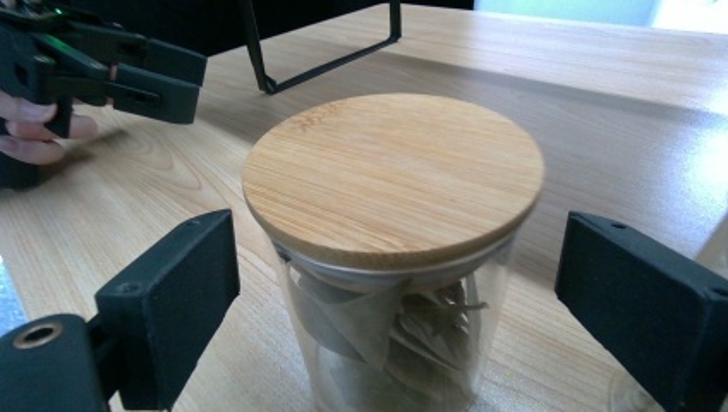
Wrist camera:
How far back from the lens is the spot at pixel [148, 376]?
About 2.5 inches.

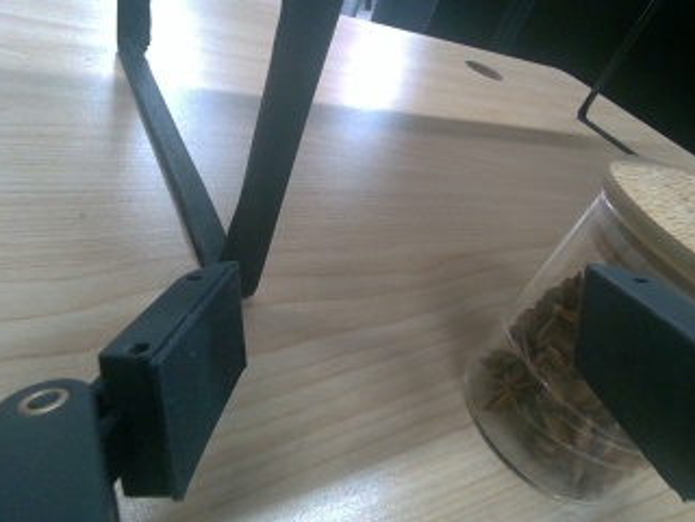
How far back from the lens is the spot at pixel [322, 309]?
About 6.6 inches.

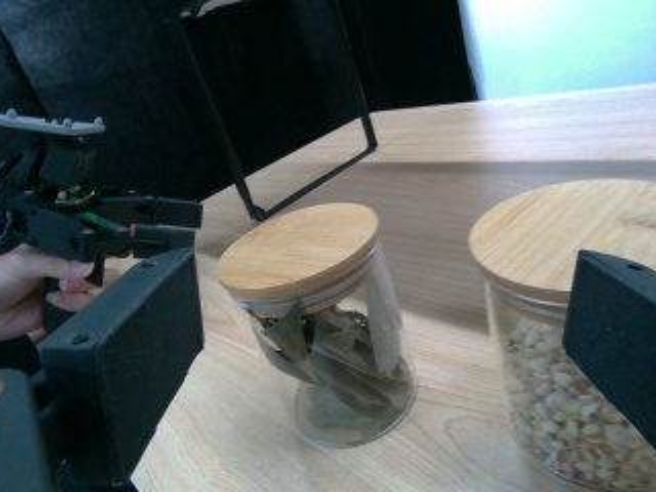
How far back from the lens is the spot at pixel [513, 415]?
About 6.2 inches.

